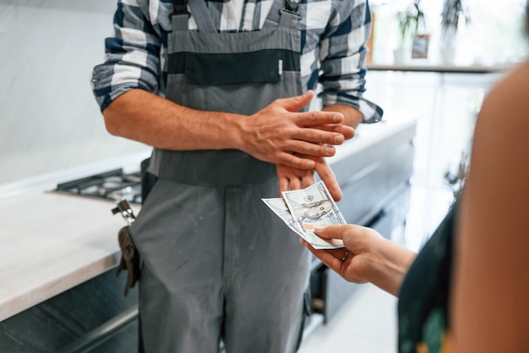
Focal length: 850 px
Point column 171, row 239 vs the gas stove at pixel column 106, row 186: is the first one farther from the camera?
no

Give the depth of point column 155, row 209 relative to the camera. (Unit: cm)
The distance between the lens and point column 155, row 209 is 156.9cm.

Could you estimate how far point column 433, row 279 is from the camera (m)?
The z-distance from the camera to point column 433, row 279 is 0.945m.

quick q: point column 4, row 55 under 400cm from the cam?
yes

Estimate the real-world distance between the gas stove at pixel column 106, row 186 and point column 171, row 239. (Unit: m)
The Euclidean distance from the gas stove at pixel column 106, row 186 to point column 171, row 239 measures 0.511m.

